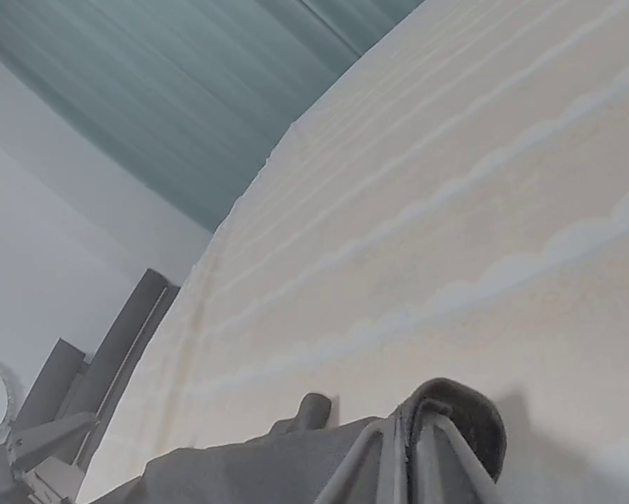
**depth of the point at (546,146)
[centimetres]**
14.1

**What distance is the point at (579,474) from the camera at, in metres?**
0.066

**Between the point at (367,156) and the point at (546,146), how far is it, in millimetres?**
222

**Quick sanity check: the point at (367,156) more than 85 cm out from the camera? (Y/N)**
N

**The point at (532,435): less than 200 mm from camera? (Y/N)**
Y

